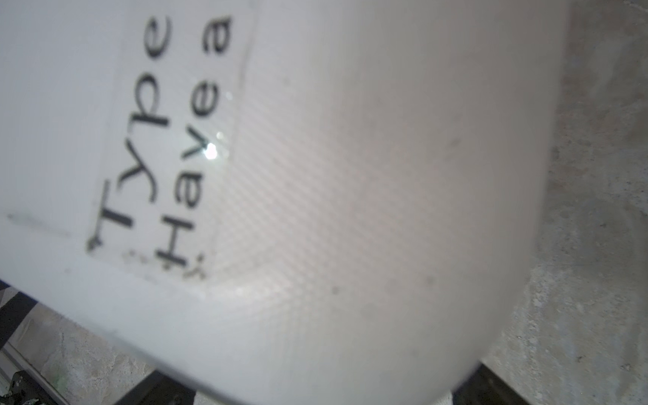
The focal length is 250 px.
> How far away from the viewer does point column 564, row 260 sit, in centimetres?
18.9 centimetres
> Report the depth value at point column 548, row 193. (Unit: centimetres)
20.0 centimetres
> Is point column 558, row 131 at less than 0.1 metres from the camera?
no
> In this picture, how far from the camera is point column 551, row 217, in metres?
0.197 metres
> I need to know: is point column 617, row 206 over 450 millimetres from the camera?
no
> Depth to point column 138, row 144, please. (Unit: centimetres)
5.4 centimetres
